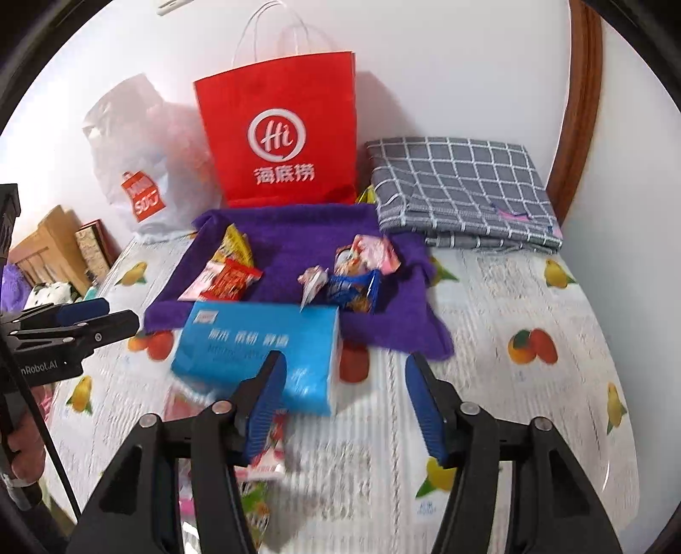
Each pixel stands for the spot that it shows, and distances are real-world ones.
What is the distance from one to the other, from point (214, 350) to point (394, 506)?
0.688 feet

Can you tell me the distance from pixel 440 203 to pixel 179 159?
41.8cm

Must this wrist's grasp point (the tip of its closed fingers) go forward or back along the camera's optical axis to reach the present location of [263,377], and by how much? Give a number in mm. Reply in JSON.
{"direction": "back", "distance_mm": 37}

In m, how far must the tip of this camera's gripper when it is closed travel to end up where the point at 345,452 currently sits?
0.13

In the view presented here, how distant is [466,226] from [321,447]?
320 millimetres

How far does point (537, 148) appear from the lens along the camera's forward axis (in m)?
0.40

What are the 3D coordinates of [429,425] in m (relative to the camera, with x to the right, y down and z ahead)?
(0.029, 0.046, 0.078)

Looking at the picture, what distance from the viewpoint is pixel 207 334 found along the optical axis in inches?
8.62

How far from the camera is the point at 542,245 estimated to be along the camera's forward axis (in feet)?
1.15

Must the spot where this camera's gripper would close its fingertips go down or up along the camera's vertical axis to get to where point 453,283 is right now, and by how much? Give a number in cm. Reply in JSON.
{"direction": "up", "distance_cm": 4.5}

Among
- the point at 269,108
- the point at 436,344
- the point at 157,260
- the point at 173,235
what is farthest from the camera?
the point at 173,235

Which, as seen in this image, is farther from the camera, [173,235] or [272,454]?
[173,235]

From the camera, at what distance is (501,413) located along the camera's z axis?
21.1 cm

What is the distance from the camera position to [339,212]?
1.302 ft

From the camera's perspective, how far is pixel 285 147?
33.3 centimetres

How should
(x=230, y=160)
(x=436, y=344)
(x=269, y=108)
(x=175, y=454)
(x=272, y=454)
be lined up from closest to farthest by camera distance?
1. (x=175, y=454)
2. (x=272, y=454)
3. (x=436, y=344)
4. (x=269, y=108)
5. (x=230, y=160)

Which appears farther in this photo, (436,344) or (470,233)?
(470,233)

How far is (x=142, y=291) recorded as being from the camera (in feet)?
1.11

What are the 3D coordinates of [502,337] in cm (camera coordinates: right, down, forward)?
(18.7, 5.7, 27.0)

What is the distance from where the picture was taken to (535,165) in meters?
0.43

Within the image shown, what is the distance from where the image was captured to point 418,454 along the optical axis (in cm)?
19.5

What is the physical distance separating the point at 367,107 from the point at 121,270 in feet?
1.85

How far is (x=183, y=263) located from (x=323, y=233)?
0.22 meters

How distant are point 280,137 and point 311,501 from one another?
43.0 centimetres

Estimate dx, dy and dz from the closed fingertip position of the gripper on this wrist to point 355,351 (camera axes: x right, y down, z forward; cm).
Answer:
(0.8, 2.8, 14.2)

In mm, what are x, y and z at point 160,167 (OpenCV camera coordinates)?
(-296, -195, 305)

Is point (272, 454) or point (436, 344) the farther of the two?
point (436, 344)
